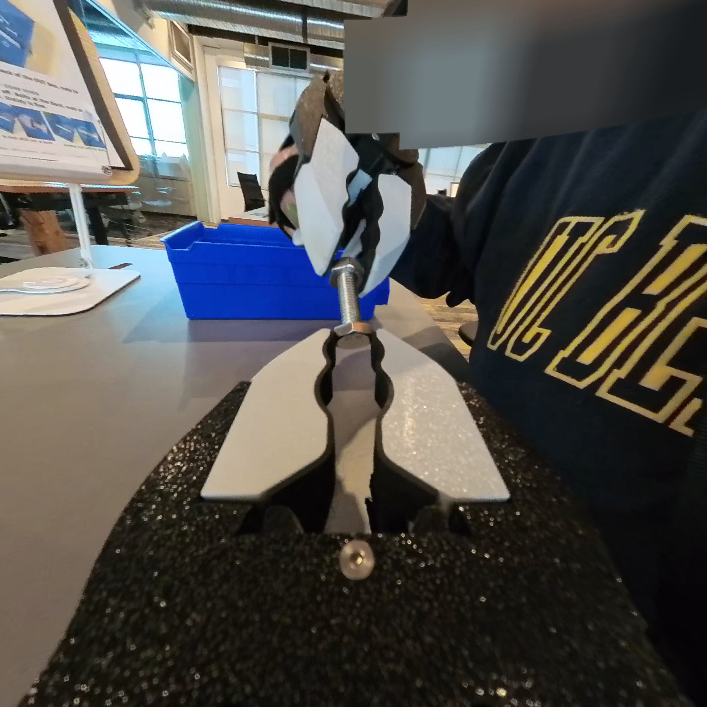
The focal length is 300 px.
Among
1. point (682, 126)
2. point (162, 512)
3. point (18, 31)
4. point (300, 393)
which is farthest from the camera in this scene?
point (18, 31)

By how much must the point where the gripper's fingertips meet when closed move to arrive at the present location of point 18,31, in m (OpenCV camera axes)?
(-0.425, -0.398, 0.232)

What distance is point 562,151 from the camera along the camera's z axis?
0.643ft

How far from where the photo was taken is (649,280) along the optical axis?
0.130 metres

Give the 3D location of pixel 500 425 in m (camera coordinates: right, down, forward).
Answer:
(0.040, 0.019, 0.080)

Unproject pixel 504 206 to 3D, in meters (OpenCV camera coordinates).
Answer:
(0.122, -0.119, 0.240)

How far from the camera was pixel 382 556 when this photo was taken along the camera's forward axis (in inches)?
1.98

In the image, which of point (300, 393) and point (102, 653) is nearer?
point (102, 653)

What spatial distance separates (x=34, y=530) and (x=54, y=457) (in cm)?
5.5

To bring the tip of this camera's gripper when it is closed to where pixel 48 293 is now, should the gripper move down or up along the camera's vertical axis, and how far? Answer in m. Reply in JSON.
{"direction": "up", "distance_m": 0.077}

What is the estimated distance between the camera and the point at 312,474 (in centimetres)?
6.8

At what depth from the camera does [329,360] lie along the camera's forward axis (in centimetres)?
11.6

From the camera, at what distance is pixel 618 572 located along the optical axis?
12.5 centimetres

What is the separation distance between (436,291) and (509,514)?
345 millimetres

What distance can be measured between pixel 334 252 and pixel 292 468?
0.108m

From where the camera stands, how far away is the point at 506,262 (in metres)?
0.226

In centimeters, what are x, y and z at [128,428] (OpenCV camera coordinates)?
(-17.1, 5.7, 22.5)

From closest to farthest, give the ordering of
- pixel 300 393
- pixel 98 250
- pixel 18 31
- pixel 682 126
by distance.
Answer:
1. pixel 300 393
2. pixel 682 126
3. pixel 18 31
4. pixel 98 250

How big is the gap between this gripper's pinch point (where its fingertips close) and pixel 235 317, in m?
0.325

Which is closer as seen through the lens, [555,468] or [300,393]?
[300,393]

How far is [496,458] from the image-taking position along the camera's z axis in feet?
0.235

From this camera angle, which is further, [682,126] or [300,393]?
[682,126]

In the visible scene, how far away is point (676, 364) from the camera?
0.376 ft

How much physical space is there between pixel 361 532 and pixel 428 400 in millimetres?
125

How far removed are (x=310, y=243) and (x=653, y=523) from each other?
0.596ft

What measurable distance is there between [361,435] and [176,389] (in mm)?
174

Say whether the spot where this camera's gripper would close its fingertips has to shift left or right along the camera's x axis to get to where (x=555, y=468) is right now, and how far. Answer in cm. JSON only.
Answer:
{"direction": "right", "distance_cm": 9.9}
